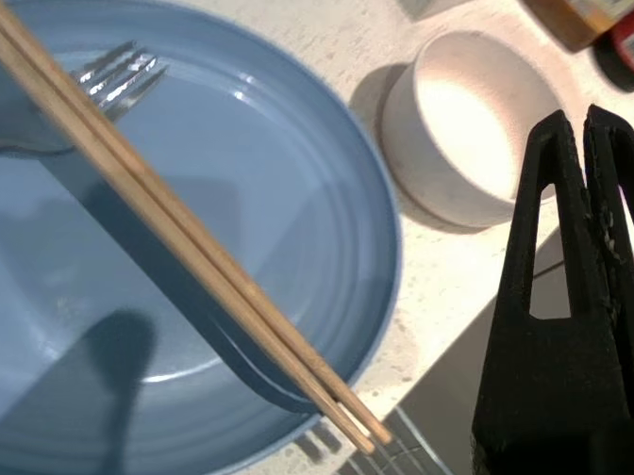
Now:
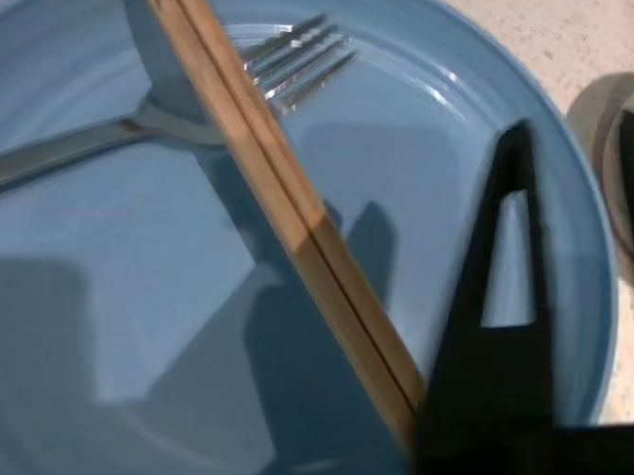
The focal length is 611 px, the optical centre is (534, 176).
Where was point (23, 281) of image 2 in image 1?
out of view
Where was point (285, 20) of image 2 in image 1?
[96, 48]
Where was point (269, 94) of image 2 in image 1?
[99, 106]
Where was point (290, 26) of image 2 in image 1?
[103, 53]
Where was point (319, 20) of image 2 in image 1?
[129, 45]
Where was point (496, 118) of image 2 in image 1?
[291, 108]
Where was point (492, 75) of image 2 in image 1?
[282, 76]
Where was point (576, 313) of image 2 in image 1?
[373, 241]
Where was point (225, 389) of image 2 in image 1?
[102, 329]
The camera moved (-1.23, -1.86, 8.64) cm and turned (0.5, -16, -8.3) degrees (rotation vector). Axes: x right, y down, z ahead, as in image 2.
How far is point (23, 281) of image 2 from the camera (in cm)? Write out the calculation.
Match in image 1: out of view, so can't triangulate
Estimated depth ≈ 14.7 cm
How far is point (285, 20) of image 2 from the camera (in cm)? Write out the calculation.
Match in image 1: (96, 48)
Lens distortion: small
With the camera's turn undone = (96, 48) rotated by (-0.5, 16, 8.3) degrees = (334, 28)
Disparity in x = 334 - 285 = 49 px
Pixels from centre = 334 - 534 = -200 px
Depth = (focal length × move right - pixels from centre × move ahead) / disparity = (611 × (-1.23) - (-200) × 8.64) / 49 = (-751.53 - (-1728)) / 49 = 976.47 / 49 = 19.9 cm
